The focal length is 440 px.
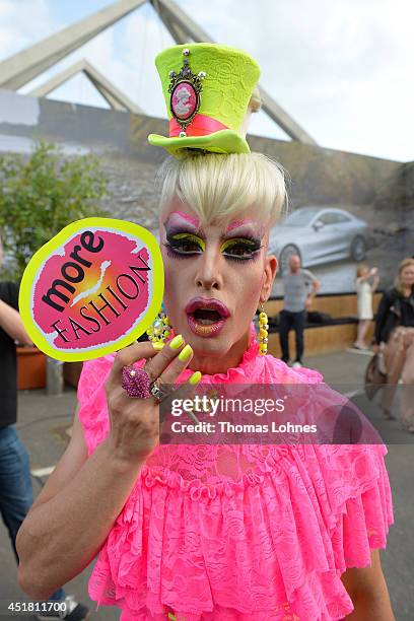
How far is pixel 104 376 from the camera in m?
1.07

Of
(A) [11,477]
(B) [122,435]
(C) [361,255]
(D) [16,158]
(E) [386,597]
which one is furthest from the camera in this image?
(C) [361,255]

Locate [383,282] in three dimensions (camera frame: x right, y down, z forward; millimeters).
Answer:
(4930, -781, 12430)

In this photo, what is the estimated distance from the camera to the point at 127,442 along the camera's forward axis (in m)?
0.76

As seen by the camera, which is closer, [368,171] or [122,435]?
[122,435]

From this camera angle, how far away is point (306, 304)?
6.73 meters

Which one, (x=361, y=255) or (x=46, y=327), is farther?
(x=361, y=255)

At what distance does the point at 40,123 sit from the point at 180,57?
706cm

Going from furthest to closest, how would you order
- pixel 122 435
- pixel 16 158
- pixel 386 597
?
pixel 16 158, pixel 386 597, pixel 122 435

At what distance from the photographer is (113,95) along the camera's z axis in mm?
16484

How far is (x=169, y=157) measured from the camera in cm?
102

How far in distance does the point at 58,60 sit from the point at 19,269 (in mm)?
7977

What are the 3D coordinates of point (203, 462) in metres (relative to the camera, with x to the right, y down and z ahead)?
(-0.01, 0.32, 0.93)

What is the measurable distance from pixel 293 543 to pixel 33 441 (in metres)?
3.87

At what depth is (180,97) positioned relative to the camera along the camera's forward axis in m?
0.91

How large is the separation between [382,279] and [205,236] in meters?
12.5

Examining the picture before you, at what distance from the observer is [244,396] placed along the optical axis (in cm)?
99

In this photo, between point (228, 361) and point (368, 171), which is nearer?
point (228, 361)

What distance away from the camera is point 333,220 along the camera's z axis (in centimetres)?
1070

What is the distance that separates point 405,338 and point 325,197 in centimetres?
713

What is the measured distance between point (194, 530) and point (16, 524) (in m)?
1.66

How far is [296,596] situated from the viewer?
87 centimetres

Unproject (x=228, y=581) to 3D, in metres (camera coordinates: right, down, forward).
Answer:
(0.04, 0.52, 0.86)
